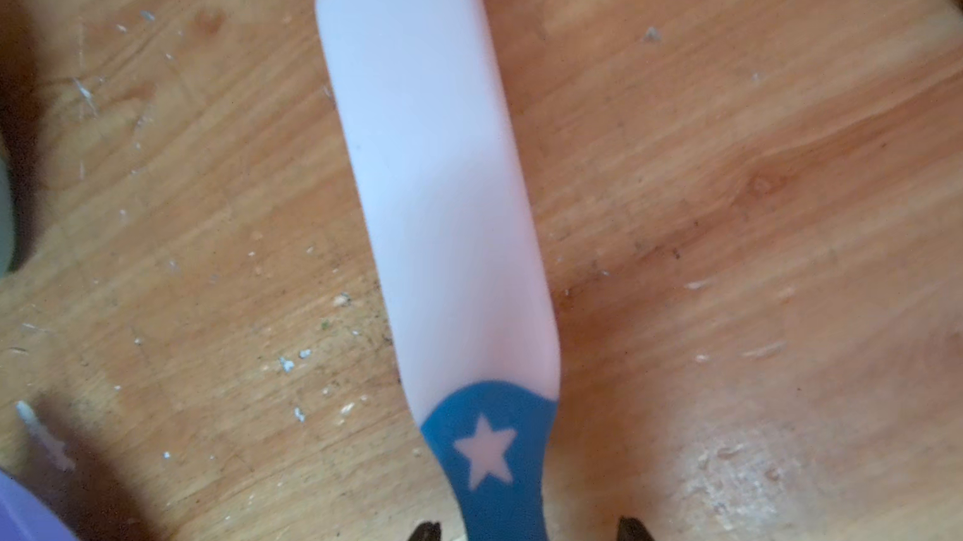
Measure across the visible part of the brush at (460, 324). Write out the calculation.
Physical size ≈ 3.4 cm
Opposite edges: (393, 340), (550, 303)
Size in the image = sqrt((550 - 393)^2 + (340 - 303)^2) = 161 px
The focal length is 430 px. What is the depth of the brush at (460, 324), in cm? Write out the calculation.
Distance = focal length * physical size / size in the image = 430 * 3.4 / 161 = 9.1 cm
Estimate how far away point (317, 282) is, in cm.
12.3
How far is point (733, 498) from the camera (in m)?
0.110
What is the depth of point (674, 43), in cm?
10.7
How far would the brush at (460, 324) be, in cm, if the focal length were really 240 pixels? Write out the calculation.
Distance = focal length * physical size / size in the image = 240 * 3.4 / 161 = 5.1 cm
